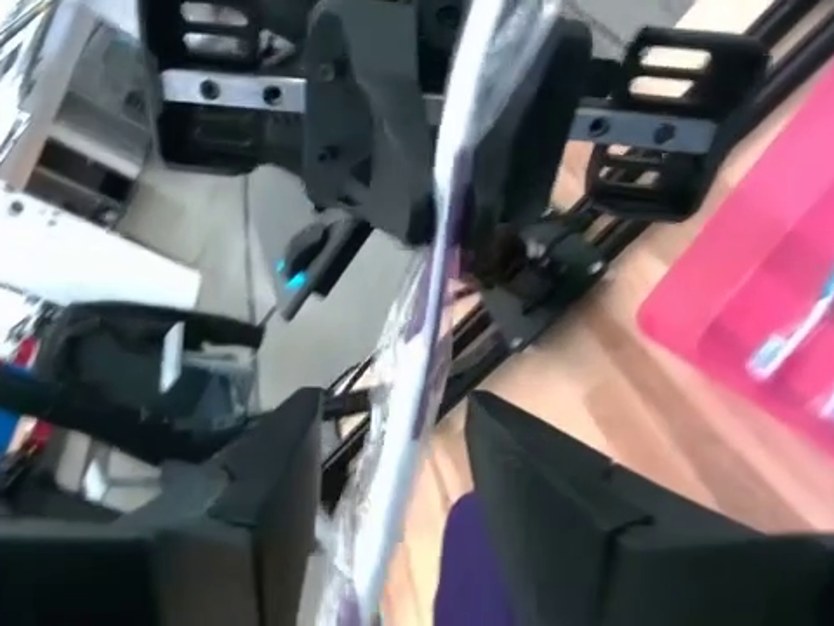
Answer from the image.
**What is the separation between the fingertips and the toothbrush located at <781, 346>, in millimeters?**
Looks like 406 mm.

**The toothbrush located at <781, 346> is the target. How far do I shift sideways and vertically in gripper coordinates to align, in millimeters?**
It's 294 mm right and 101 mm down.

